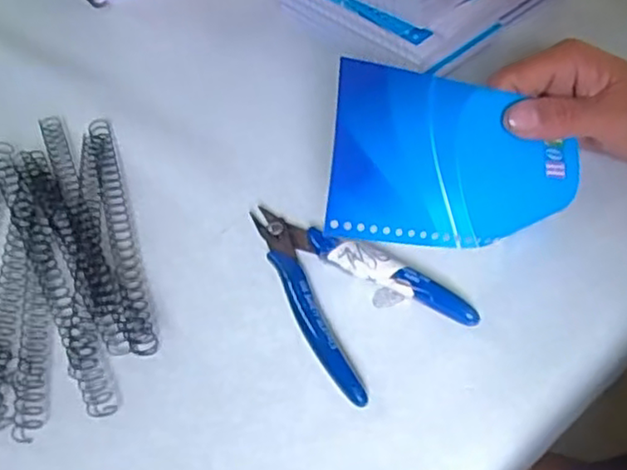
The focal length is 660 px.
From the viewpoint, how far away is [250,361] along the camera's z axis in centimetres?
30.5

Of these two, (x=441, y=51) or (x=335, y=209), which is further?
(x=441, y=51)

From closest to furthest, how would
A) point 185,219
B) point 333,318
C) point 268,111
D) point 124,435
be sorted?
1. point 124,435
2. point 333,318
3. point 185,219
4. point 268,111

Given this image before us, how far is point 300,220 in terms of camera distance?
0.35 meters

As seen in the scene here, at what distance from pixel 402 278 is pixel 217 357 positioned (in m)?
0.09

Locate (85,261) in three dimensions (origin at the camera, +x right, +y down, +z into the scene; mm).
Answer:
(-116, 14, 337)

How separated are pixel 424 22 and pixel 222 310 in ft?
0.62

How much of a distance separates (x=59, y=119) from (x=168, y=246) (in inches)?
4.82

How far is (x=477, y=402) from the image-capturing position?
281 mm

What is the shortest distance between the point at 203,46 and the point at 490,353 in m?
0.31

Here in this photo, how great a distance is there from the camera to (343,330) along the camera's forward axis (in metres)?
0.31

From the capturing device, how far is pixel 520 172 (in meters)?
0.32

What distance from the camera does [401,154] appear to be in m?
0.30

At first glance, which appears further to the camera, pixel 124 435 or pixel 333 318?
pixel 333 318

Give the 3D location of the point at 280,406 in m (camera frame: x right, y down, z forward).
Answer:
(-0.015, 0.075, 0.290)

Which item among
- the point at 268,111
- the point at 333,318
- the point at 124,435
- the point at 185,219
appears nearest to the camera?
the point at 124,435

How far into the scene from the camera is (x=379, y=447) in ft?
0.88

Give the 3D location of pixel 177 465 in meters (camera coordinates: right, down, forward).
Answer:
(-0.057, 0.096, 0.275)

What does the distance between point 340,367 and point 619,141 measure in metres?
0.17

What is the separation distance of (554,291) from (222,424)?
169mm

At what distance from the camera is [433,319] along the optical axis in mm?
309

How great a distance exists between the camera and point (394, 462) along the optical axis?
0.868 ft

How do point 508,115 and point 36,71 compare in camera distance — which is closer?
point 508,115
